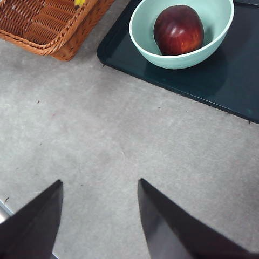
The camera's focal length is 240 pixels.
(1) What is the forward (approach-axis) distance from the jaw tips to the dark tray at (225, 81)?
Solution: Approximately 19.6 centimetres
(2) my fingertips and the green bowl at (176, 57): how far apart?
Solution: Approximately 20.6 centimetres
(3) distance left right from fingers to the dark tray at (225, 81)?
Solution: Right by 15.4 centimetres
